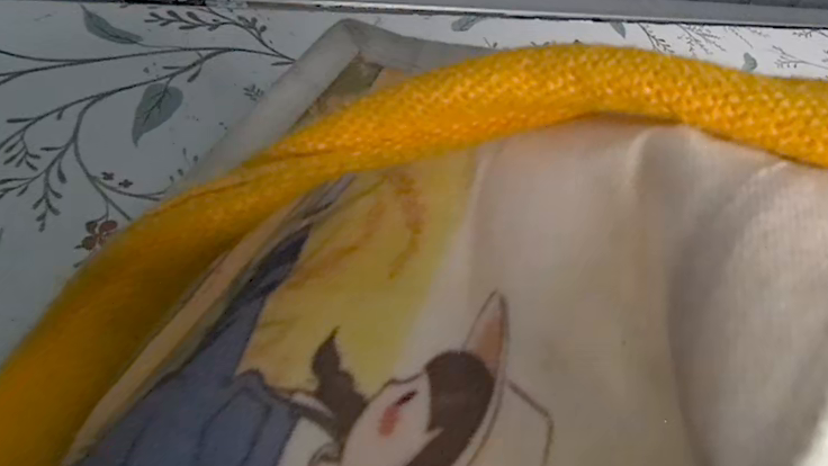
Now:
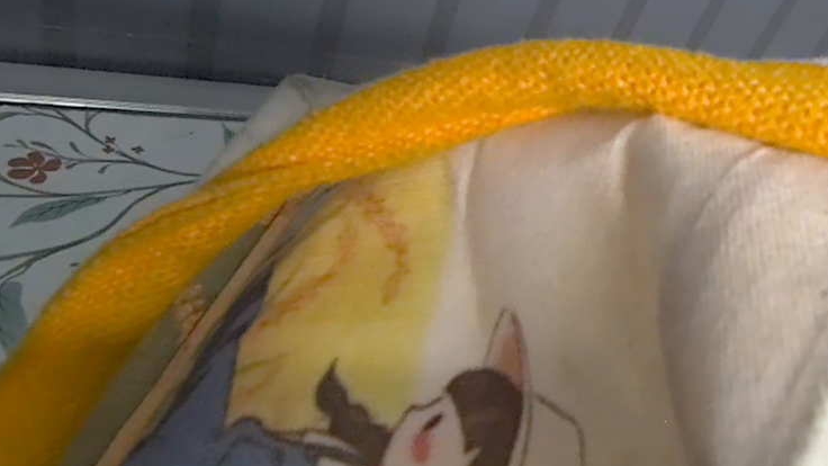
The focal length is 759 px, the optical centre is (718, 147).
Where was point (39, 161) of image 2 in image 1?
out of view
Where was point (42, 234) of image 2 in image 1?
out of view
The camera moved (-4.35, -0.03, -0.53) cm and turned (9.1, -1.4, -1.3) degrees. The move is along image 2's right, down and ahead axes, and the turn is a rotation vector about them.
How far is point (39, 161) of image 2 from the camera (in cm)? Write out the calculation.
Match in image 1: out of view, so can't triangulate
Depth ≈ 31.7 cm
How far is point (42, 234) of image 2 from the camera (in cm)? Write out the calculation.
Match in image 1: out of view, so can't triangulate
Depth ≈ 29.9 cm
